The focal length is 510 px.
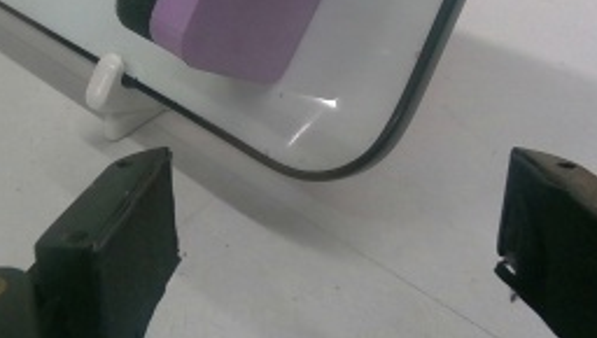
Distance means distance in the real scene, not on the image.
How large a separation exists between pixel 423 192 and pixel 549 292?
0.106 m

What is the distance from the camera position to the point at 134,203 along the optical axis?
8.0cm

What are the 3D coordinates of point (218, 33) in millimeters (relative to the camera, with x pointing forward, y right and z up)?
(131, -21, 35)

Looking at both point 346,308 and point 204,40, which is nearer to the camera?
point 204,40

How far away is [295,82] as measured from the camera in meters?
0.161

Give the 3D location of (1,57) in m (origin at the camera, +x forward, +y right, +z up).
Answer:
(0.255, -0.153, 0.058)

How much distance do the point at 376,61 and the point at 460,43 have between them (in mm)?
131

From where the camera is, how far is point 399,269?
0.562 ft

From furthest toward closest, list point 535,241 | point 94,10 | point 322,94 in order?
point 94,10, point 322,94, point 535,241

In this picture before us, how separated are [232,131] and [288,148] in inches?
0.89

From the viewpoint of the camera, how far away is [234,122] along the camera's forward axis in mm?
172

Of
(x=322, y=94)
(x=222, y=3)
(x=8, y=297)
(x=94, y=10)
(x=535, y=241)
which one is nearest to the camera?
(x=8, y=297)

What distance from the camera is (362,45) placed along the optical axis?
0.151m

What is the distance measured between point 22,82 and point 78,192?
0.277ft

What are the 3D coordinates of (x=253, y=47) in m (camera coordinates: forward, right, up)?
(0.144, -0.013, 0.035)

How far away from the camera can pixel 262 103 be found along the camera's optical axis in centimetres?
16.7

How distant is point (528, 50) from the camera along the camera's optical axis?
0.836ft

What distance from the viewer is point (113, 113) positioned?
0.663 feet

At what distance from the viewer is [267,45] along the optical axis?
0.149 meters

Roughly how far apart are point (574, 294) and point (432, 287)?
87 millimetres

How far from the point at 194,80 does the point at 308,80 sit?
4.6 cm

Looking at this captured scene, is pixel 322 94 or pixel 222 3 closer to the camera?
pixel 222 3

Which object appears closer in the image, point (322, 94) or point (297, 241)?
point (322, 94)
